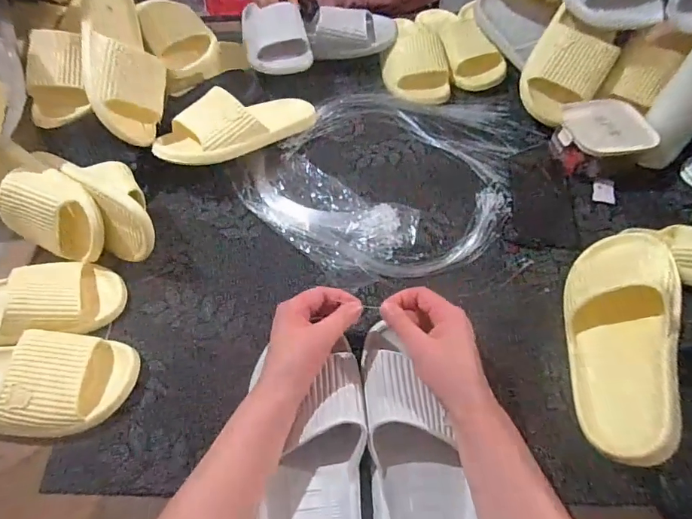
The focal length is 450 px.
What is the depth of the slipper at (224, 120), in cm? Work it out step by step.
Opposite edges: (156, 157), (303, 100)
Real span across the line of sight ≈ 24.1 cm
Apparent span = √((303 - 156)² + (157 - 100)²) = 158 px
Depth = focal length · real span / apparent span = 450 · 24.1 / 158 = 68.6 cm
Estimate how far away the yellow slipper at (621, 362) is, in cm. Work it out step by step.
Opposite edges: (627, 230), (626, 464)
Real span across the line of sight ≈ 23.9 cm
Apparent span = √((627 - 626)² + (464 - 230)²) = 234 px
Depth = focal length · real span / apparent span = 450 · 23.9 / 234 = 46.0 cm
